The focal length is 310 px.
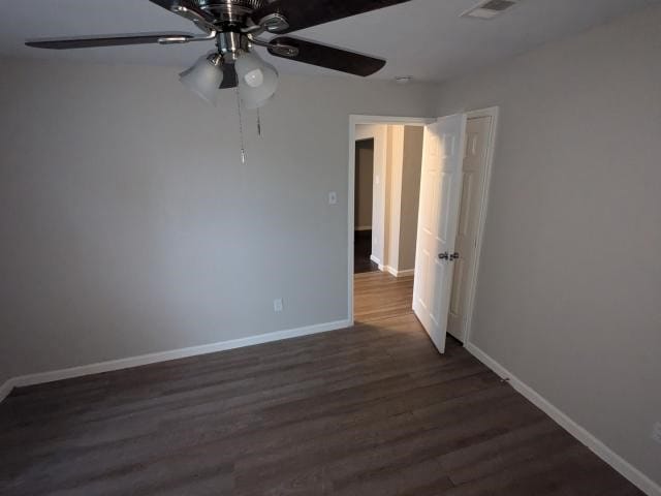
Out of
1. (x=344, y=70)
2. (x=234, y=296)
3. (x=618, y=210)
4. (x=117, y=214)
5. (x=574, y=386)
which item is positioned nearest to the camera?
(x=344, y=70)

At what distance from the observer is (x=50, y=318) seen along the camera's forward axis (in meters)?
2.36

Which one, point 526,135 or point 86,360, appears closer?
point 526,135

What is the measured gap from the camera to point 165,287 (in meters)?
2.56

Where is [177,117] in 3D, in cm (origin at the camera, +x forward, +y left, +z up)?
(231, 114, 98)

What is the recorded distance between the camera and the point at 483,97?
240 centimetres

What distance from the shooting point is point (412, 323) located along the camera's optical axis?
3.26m

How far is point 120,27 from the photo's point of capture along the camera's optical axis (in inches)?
62.7

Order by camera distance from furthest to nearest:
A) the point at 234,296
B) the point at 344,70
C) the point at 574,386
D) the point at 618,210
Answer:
1. the point at 234,296
2. the point at 574,386
3. the point at 618,210
4. the point at 344,70

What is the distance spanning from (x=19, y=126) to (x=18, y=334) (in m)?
1.50

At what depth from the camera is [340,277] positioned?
305cm

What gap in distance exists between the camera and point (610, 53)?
157cm

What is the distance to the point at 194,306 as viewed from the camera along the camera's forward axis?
2.68 m

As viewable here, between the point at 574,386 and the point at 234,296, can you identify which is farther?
the point at 234,296

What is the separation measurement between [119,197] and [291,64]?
5.26 ft

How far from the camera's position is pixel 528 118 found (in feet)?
6.75

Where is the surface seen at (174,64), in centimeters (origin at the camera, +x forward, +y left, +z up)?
(220, 111, 130)

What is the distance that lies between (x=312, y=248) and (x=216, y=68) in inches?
76.7

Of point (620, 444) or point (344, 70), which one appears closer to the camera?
point (344, 70)

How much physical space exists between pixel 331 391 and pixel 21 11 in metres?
2.75

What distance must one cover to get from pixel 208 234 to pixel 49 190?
1076 millimetres

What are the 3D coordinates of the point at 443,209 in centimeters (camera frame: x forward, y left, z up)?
(264, -97, 33)

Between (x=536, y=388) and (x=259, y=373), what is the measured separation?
206cm
